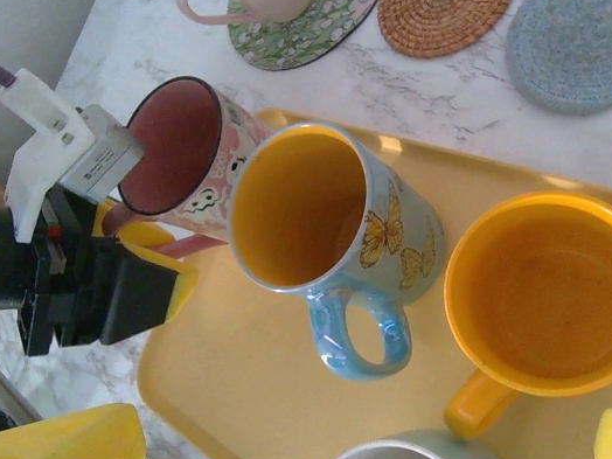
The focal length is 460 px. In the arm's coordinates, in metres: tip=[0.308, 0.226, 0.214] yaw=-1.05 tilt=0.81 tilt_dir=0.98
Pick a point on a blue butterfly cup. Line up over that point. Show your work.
Blue butterfly cup: pixel (326, 218)
Going straight down, the gripper lands at: (489, 405)
Offset right in the image ≈ -0.110 m
Offset up in the image ≈ 0.116 m
Image right, in the arm's axes = (cos(yaw), sin(yaw)) = (cos(-1.05), sin(-1.05)) = (0.498, -0.867)
Image up, in the arm's axes = (-sin(yaw), cos(yaw)) = (0.867, 0.498)
Move = offset right × image right + offset up × image up = -0.110 × (0.498, -0.867) + 0.116 × (0.867, 0.498) = (0.046, 0.153) m
Target = tip + move = (0.308, 0.226) + (0.046, 0.153) = (0.354, 0.379) m
Distance to move = √(0.046² + 0.153²) = 0.160 m
Lined up before moving (within 0.02 m)? 0.160 ≥ 0.02, so no
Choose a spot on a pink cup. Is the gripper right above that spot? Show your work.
Pink cup: pixel (181, 144)
Going straight down, the gripper lands at: (489, 405)
Offset right in the image ≈ -0.186 m
Offset up in the image ≈ 0.160 m
Image right, in the arm's axes = (cos(yaw), sin(yaw)) = (cos(-1.05), sin(-1.05)) = (0.498, -0.867)
Image up, in the arm's axes = (-sin(yaw), cos(yaw)) = (0.867, 0.498)
Move = offset right × image right + offset up × image up = -0.186 × (0.498, -0.867) + 0.160 × (0.867, 0.498) = (0.046, 0.241) m
Target = tip + move = (0.308, 0.226) + (0.046, 0.241) = (0.354, 0.467) m
Distance to move = √(0.046² + 0.241²) = 0.245 m
Lined up (within 0.02 m)? 0.245 ≥ 0.02, so no
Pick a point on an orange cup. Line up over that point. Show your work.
Orange cup: pixel (554, 290)
Going straight down, the gripper lands at: (489, 405)
Offset right in the image ≈ 0.026 m
Offset up in the image ≈ 0.060 m
Image right, in the arm's axes = (cos(yaw), sin(yaw)) = (cos(-1.05), sin(-1.05)) = (0.498, -0.867)
Image up, in the arm's axes = (-sin(yaw), cos(yaw)) = (0.867, 0.498)
Move = offset right × image right + offset up × image up = 0.026 × (0.498, -0.867) + 0.060 × (0.867, 0.498) = (0.065, 0.007) m
Target = tip + move = (0.308, 0.226) + (0.065, 0.007) = (0.373, 0.233) m
Distance to move = √(0.065² + 0.007²) = 0.065 m
Lined up before moving (within 0.02 m)? 0.065 ≥ 0.02, so no
